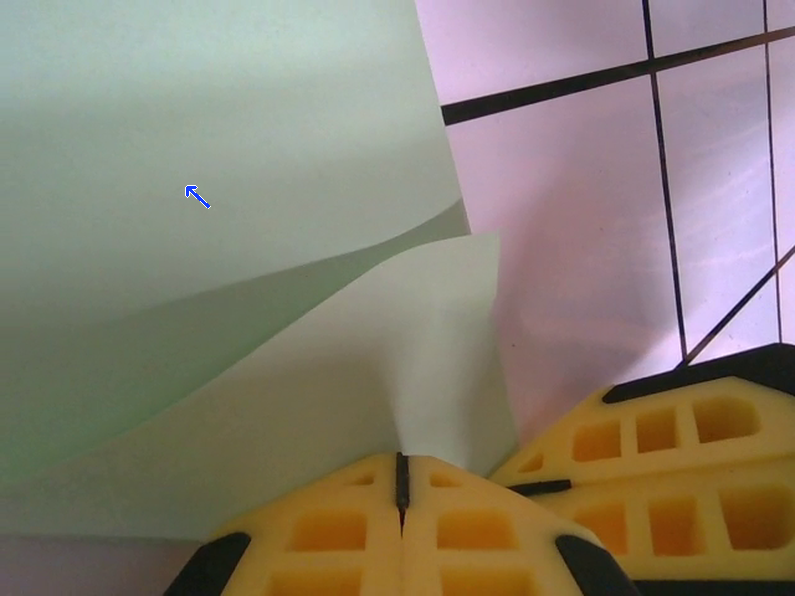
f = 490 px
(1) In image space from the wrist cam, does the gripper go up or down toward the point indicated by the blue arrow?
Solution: up
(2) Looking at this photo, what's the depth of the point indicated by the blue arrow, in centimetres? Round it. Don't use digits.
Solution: seven centimetres
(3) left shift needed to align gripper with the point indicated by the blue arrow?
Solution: yep
